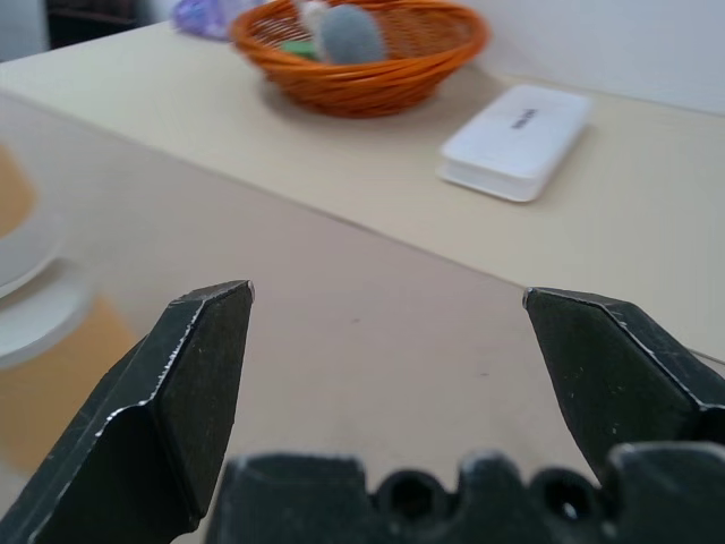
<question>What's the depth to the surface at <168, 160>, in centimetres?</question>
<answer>It's about 41.5 centimetres away.</answer>
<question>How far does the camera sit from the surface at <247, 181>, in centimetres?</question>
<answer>That's 38.6 centimetres.</answer>
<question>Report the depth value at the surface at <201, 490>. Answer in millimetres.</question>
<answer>67 millimetres from the camera.</answer>
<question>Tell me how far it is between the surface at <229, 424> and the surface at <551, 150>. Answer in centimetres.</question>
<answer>Estimated: 37.6 centimetres.</answer>
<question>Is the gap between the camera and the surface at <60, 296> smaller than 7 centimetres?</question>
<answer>no</answer>
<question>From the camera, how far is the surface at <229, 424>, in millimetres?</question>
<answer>It's 82 millimetres away.</answer>
